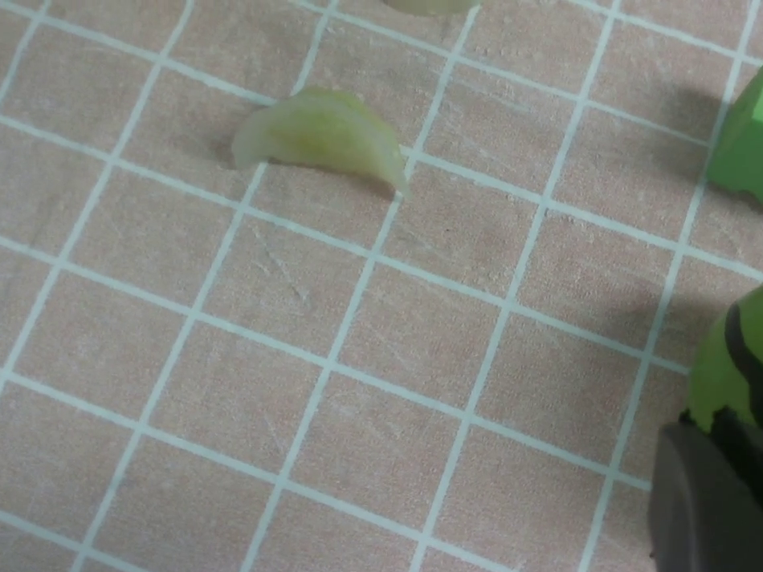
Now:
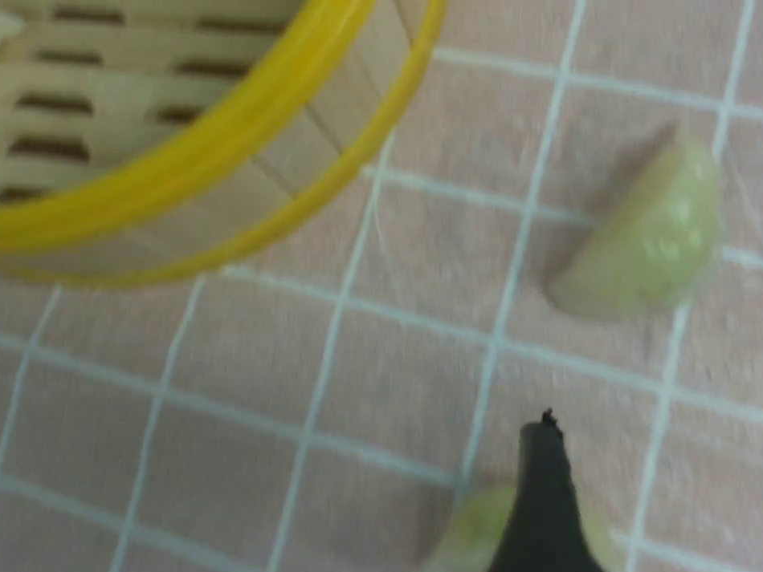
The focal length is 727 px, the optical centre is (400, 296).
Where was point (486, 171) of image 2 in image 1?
out of view
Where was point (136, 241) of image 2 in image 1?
out of view
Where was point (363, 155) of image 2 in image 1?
out of view
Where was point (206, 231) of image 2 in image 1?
out of view
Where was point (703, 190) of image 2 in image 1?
out of view
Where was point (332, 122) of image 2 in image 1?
out of view
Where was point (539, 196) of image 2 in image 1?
out of view
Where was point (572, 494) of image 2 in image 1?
on the gripper
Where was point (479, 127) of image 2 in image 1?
out of view
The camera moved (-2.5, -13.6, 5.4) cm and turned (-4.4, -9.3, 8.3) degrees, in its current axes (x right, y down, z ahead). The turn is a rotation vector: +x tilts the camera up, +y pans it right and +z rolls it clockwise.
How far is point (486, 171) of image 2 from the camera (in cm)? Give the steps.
Same point in image 1: out of view, so can't triangulate
Depth ≈ 22.5 cm
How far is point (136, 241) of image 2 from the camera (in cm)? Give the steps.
Same point in image 1: out of view, so can't triangulate
Depth ≈ 19.2 cm
